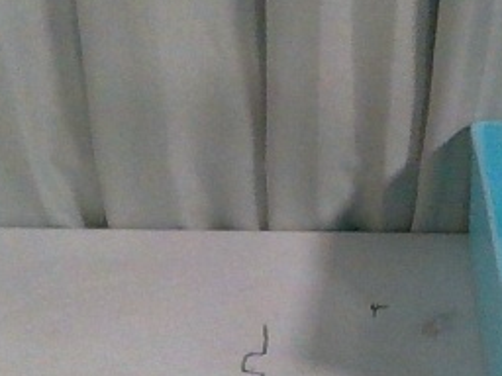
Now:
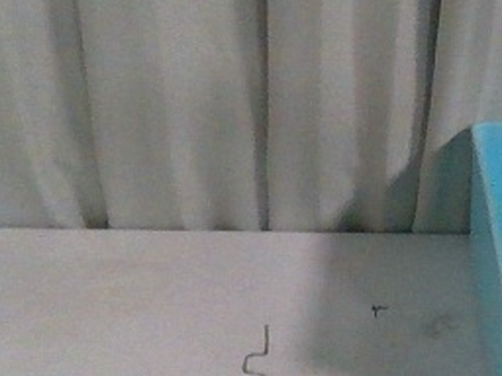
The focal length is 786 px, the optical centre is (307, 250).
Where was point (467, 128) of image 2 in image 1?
[466, 127]
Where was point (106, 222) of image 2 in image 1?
[105, 221]
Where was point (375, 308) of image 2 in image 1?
[374, 307]
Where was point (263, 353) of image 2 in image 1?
[262, 352]
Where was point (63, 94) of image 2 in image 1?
[61, 94]
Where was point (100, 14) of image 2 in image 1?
[98, 14]
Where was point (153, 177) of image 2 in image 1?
[152, 176]
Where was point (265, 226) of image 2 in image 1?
[264, 225]
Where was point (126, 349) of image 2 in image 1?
[125, 349]
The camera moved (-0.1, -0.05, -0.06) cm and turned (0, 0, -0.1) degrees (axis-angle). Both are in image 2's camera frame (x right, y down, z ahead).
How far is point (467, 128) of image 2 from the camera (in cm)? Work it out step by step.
Same point in image 1: (466, 127)
Lens distortion: small
Corrected for the turn = (466, 127) rotated by (0, 0, 0.1) degrees = (466, 127)
Disparity in x = 466 - 467 = -1 px, too small to triangulate
Depth by eye ≈ 59.5 cm
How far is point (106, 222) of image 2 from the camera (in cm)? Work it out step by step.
Same point in image 1: (105, 221)
Lens distortion: small
Corrected for the turn = (105, 221) rotated by (0, 0, 0.1) degrees = (105, 221)
Disparity in x = 105 - 106 = -1 px, too small to triangulate
Depth by eye ≈ 66.9 cm
